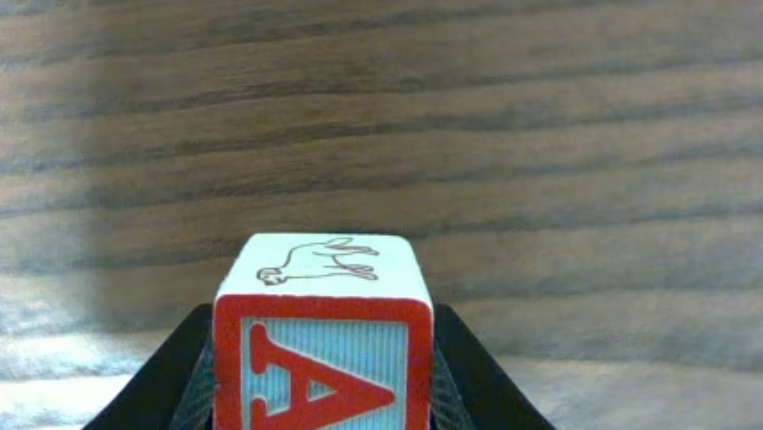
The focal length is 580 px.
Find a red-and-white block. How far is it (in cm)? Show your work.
Location: (321, 309)
Endpoints: (214, 342), (432, 342)
Apparent size = 432 - 214 = 218 px
Real size: about 2.9 cm
Distance from the camera = focal length * real size / apparent size = 580 * 2.9 / 218 = 7.7 cm
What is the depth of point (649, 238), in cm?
10.9
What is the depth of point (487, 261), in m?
0.109
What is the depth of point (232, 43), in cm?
10.5
